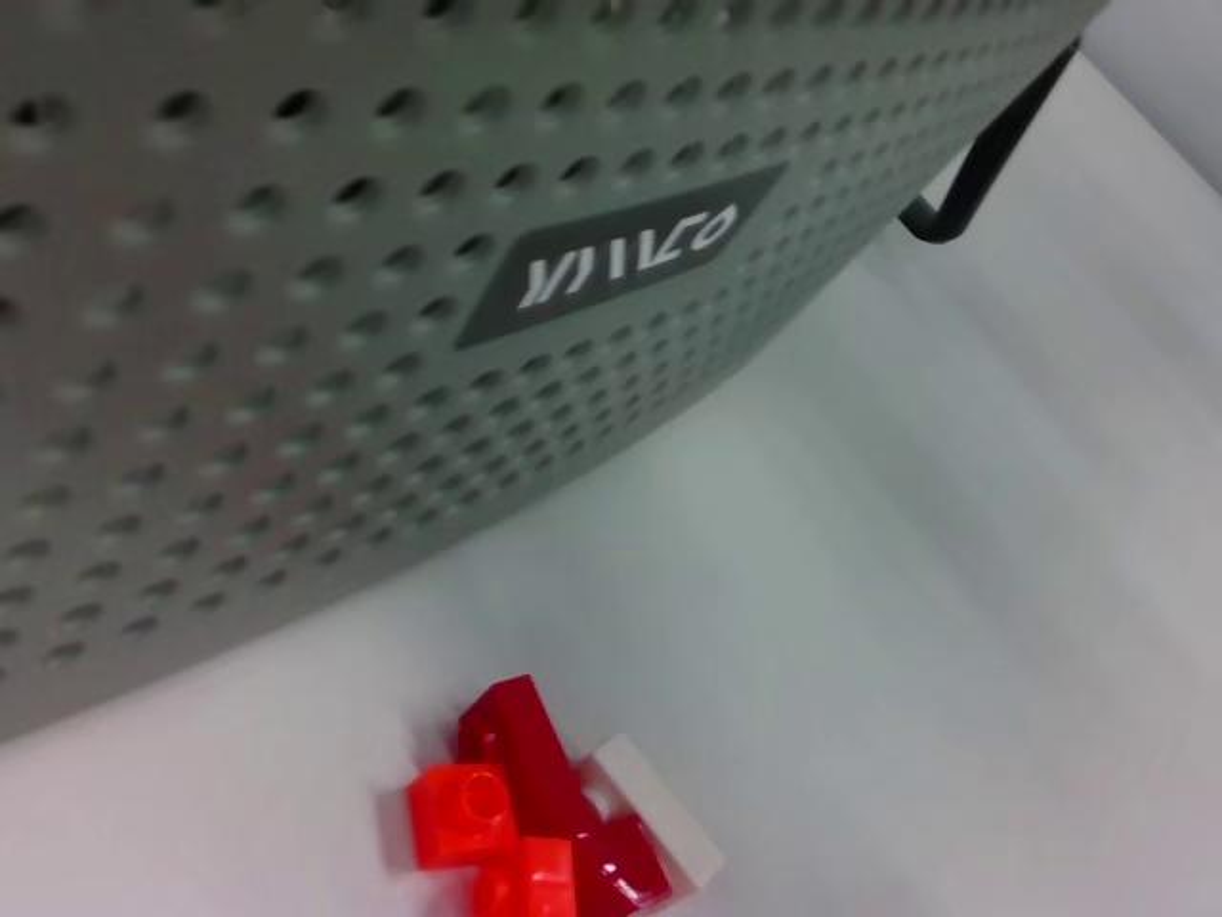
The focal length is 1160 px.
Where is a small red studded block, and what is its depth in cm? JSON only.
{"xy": [464, 826], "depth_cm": 19.9}
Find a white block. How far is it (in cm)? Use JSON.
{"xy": [621, 782], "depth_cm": 21.6}
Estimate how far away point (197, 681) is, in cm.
20.1
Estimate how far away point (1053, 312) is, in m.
0.484
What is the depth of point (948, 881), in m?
0.264
